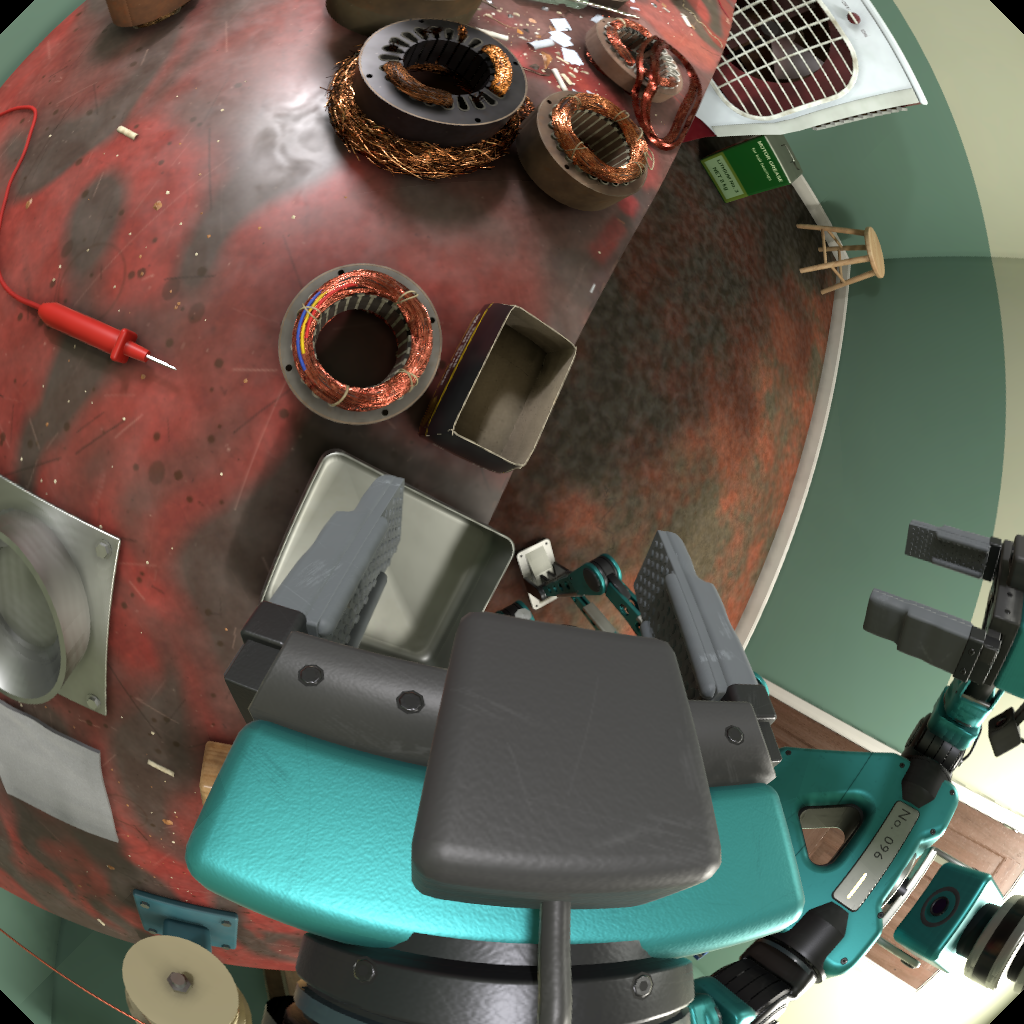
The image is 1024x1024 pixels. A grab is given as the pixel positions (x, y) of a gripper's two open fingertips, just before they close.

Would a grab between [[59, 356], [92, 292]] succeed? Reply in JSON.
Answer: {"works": true}

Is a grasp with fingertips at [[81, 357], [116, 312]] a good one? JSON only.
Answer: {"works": true}

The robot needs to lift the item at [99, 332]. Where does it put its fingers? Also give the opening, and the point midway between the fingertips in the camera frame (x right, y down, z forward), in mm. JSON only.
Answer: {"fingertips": [[93, 363], [115, 310]], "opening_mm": 39, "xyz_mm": [-275, -118, 171]}

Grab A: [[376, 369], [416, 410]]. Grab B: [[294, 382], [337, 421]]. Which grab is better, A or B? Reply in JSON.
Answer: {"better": "A", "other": "too_narrow"}

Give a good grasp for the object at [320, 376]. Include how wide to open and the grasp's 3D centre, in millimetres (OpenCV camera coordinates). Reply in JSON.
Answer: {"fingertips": [[310, 271], [356, 323]], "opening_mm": 47, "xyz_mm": [-110, -133, 221]}

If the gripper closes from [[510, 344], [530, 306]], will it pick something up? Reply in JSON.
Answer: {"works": true}

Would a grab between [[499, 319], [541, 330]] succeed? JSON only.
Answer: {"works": false, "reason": "too_narrow"}

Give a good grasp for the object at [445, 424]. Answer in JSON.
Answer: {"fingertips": [[461, 467], [475, 438]]}

